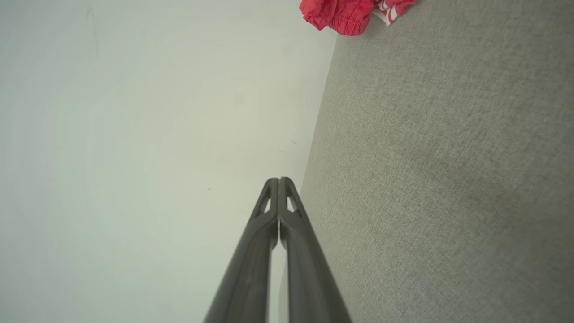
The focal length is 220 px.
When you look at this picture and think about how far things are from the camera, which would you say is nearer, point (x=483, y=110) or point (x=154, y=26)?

point (x=483, y=110)

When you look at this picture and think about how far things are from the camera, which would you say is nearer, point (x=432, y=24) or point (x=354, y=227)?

point (x=432, y=24)

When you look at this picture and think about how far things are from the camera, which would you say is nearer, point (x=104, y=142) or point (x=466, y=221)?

point (x=466, y=221)

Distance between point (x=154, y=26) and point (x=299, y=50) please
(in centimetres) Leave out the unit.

33.3

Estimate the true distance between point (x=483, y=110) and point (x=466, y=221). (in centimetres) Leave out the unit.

6.9

